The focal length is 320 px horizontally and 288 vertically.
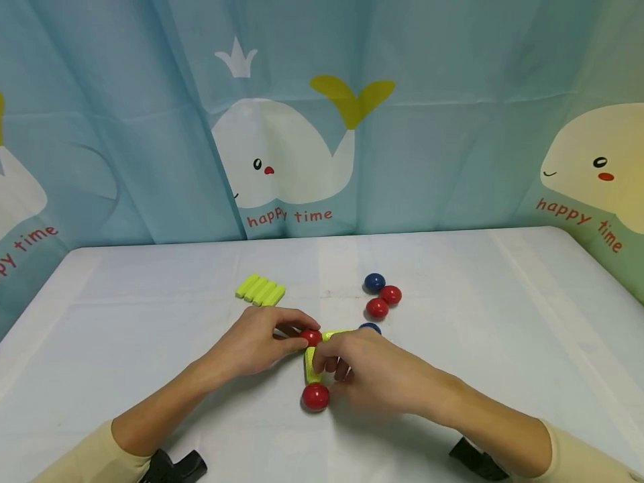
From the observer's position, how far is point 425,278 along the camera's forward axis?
1.852 feet

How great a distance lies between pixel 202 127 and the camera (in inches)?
18.58

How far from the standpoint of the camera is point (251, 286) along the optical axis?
0.533 m

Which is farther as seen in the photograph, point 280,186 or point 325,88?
point 280,186

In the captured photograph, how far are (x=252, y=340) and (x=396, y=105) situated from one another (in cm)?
39.8

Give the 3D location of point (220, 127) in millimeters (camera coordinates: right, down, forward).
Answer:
(-144, -181, 450)

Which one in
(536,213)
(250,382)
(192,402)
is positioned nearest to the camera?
(192,402)

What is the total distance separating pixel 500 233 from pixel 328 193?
1.257ft

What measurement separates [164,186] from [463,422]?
54.8cm

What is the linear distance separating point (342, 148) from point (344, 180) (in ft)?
0.228

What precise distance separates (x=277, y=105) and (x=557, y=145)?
0.493m

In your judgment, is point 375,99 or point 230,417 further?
point 375,99

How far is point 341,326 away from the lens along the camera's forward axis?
48.6cm

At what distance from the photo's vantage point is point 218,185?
54.2 centimetres

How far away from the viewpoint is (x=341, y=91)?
0.448m

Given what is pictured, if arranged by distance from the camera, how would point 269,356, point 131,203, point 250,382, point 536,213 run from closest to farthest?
point 269,356 → point 250,382 → point 131,203 → point 536,213

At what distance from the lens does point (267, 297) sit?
517mm

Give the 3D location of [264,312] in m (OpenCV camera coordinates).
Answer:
(-0.071, 0.097, 0.389)

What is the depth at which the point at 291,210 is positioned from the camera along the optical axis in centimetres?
61.2

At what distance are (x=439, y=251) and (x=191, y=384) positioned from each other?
494 mm

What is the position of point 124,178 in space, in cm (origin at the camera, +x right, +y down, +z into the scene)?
(-33.2, -11.7, 52.3)

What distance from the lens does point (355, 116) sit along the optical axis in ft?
1.575

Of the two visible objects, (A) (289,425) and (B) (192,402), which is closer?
(B) (192,402)
